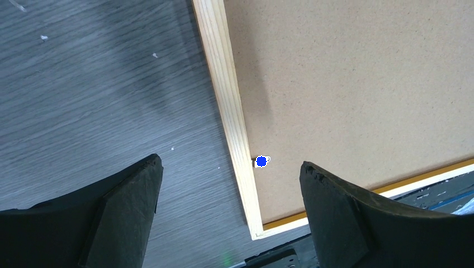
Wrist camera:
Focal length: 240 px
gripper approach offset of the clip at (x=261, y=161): 4 cm
